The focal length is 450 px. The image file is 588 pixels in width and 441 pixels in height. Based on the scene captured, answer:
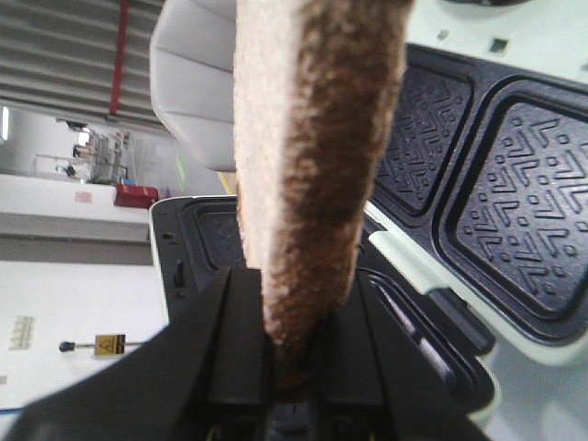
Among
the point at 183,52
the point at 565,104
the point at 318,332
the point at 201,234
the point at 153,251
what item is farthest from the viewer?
the point at 183,52

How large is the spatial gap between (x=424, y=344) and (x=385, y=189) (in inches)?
6.01

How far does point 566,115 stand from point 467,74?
0.080 meters

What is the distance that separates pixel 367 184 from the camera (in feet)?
0.232

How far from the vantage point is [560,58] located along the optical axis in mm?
252

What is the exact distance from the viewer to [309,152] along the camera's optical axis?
0.065 metres

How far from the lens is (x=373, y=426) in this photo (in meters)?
0.076

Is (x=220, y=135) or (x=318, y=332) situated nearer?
(x=318, y=332)

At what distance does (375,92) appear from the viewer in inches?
2.40

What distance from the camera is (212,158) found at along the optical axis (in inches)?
44.61

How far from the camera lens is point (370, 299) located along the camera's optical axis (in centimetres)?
10.0

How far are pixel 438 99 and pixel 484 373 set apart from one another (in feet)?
0.633

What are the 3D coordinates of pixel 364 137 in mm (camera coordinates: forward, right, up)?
(64, 10, 12)

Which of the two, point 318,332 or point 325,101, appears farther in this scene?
point 318,332

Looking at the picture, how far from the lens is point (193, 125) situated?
1152mm

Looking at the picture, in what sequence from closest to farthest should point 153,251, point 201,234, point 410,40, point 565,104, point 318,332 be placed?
point 318,332, point 565,104, point 153,251, point 201,234, point 410,40

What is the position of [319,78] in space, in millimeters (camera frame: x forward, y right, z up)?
(59, 3, 19)

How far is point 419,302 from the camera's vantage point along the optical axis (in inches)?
11.87

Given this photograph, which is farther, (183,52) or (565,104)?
(183,52)

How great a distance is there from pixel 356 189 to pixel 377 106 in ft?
0.045

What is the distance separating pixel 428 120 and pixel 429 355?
0.579 ft

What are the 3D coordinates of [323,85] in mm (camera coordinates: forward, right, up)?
(60, 4, 18)
